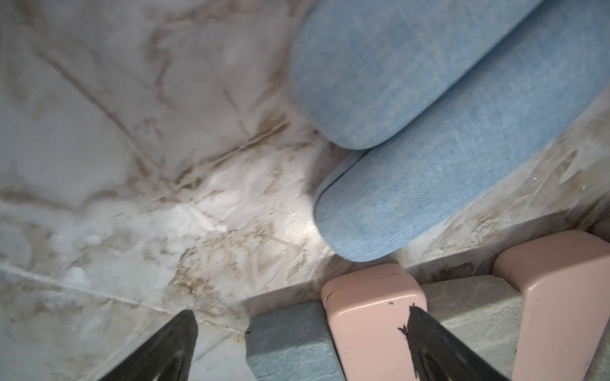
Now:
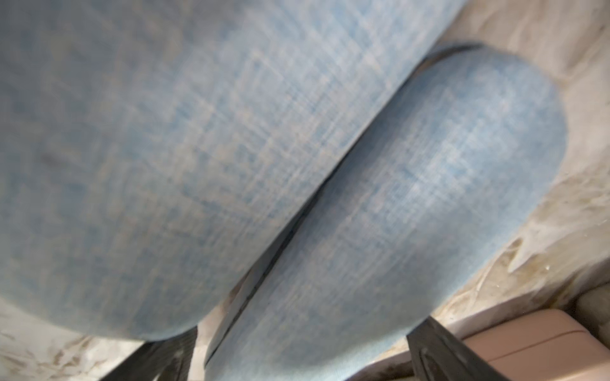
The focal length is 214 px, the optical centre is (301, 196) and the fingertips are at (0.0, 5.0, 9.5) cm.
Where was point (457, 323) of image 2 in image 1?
[509, 228]
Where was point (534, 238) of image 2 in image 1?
[584, 153]
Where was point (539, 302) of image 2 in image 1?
[568, 223]
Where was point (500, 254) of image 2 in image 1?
[560, 162]
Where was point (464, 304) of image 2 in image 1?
[520, 208]
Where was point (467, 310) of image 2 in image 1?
[520, 215]
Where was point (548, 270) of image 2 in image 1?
[583, 190]
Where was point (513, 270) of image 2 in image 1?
[563, 182]
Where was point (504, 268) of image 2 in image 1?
[558, 177]
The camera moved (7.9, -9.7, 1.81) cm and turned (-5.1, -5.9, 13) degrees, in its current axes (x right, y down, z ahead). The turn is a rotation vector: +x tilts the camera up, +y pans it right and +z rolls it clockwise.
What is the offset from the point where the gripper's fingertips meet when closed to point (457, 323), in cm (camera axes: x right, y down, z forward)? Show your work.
In image 1: (509, 228)
Lens distortion: small
Corrected for the turn = (509, 228) rotated by (5.1, 5.9, -13) degrees = (557, 156)
Parallax in y = 156 - 323 = -167 px
Pixels from centre = 156 - 196 = -40 px
Depth = (focal length × move down - pixels from centre × move ahead) / parallax = (214 × (-9.7) - (-40) × 1.81) / (-167) = (-2075.8 - (-72.4)) / (-167) = -2003.4 / (-167) = 12.0 cm
Right of the camera ≈ 8.8 cm
Down from the camera ≈ 6.7 cm
Offset = (right, down, depth) - fingertips = (8.8, 6.7, 12.0) - (0.0, 5.0, 9.5) = (8.8, 1.7, 2.5) cm
Is that point where the fingertips would close? no
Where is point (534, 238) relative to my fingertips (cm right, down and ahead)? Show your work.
In image 1: (584, 153)
Lens distortion: small
Corrected for the turn = (584, 153) rotated by (5.1, 5.9, -13) degrees = (644, 45)
Parallax in y = 45 - 238 = -193 px
Pixels from centre = 45 - 196 = -151 px
Depth = (focal length × move down - pixels from centre × move ahead) / parallax = (214 × (-9.7) - (-151) × 1.81) / (-193) = (-2075.8 - (-273.31)) / (-193) = -1802.49 / (-193) = 9.3 cm
Right of the camera ≈ 10.2 cm
Down from the camera ≈ 1.7 cm
Offset = (right, down, depth) - fingertips = (10.2, 1.7, 9.3) - (0.0, 5.0, 9.5) = (10.2, -3.3, -0.2) cm
Is that point where the fingertips would close? no
